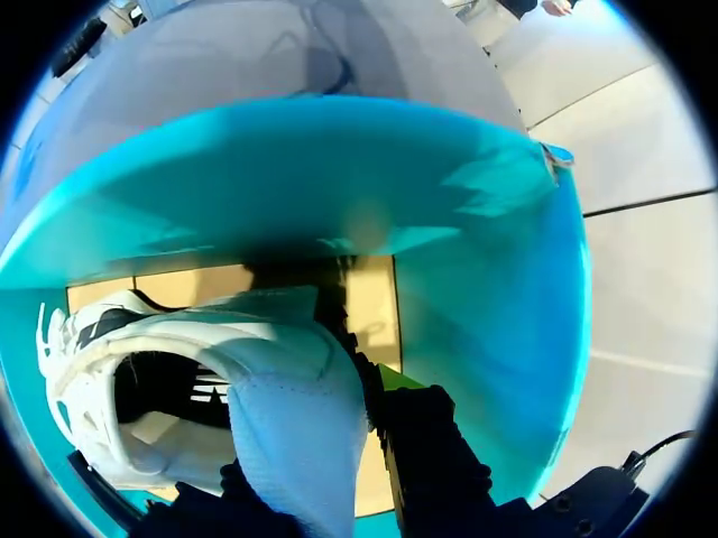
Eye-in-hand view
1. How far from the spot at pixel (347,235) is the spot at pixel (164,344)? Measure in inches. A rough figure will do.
4
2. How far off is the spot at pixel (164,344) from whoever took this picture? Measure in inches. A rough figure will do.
3
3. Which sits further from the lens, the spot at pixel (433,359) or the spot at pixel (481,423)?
spot at pixel (433,359)
